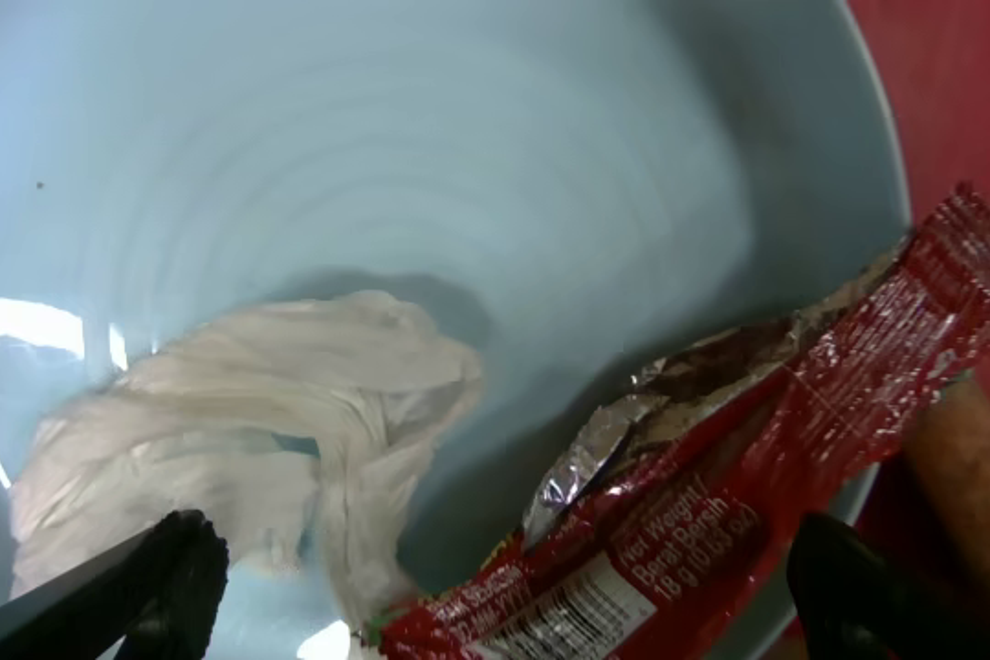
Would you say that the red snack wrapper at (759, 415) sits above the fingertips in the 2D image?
Yes
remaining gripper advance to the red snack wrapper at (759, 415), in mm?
15mm
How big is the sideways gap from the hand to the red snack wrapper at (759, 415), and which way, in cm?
Right: 4.4cm
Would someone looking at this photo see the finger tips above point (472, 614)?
Yes
